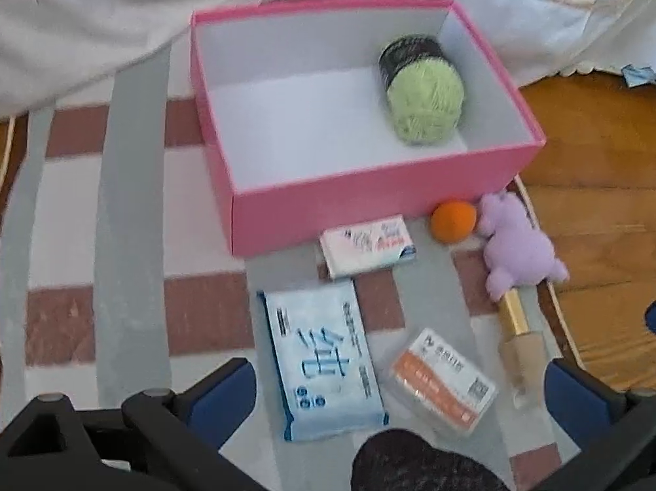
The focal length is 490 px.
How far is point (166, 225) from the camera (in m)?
0.396
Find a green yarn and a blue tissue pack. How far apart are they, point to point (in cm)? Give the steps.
Green yarn: at (427, 99), depth ~ 46.4 cm
Blue tissue pack: at (322, 364), depth ~ 37.3 cm
Gap in the image plane ~ 25.4 cm
Depth gap = 46.4 - 37.3 = 9.1 cm
Distance = sqrt(gap in the image plane**2 + depth gap**2) = sqrt(25.4**2 + 9.1**2) = 27.0 cm
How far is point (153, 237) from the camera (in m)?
0.387
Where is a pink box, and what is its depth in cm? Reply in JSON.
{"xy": [384, 191], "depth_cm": 39.0}
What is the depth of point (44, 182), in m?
0.371
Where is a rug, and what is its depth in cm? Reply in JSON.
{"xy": [129, 253], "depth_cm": 37.3}
